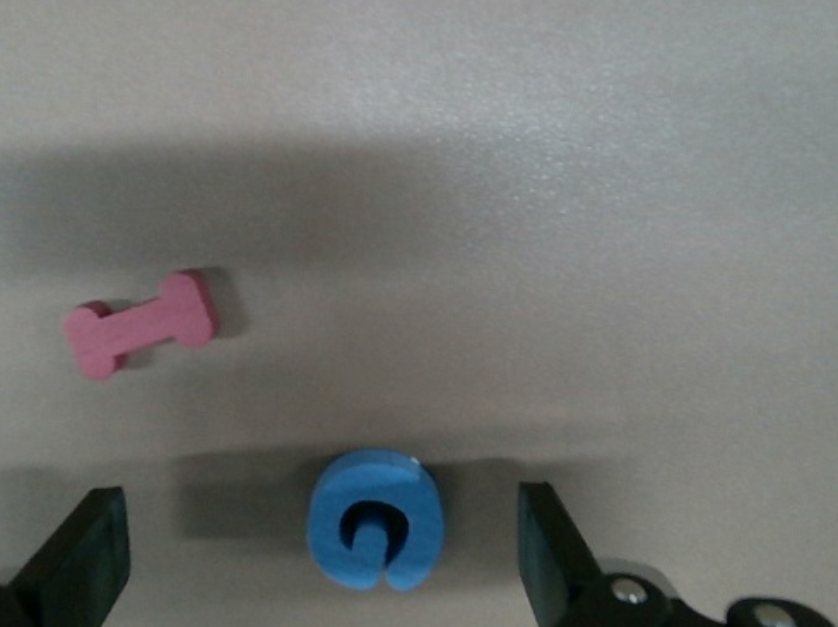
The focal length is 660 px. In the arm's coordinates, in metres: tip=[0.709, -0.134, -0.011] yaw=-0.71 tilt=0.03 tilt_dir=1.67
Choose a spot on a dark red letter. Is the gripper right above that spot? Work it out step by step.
Dark red letter: at (141, 323)
Spot straight below the gripper: (324, 494)
Offset right in the image ≈ -0.038 m
Offset up in the image ≈ 0.046 m
Image right, in the arm's axes = (cos(yaw), sin(yaw)) = (cos(-0.71), sin(-0.71)) = (0.758, -0.652)
Image up, in the arm's axes = (-sin(yaw), cos(yaw)) = (0.652, 0.758)
Move = offset right × image right + offset up × image up = -0.038 × (0.758, -0.652) + 0.046 × (0.652, 0.758) = (0.001, 0.060) m
Goal = tip + move = (0.709, -0.134) + (0.001, 0.060) = (0.710, -0.074) m
Distance to move = √(0.001² + 0.060²) = 0.060 m
Lined up (within 0.02 m)? 0.060 ≥ 0.02, so no
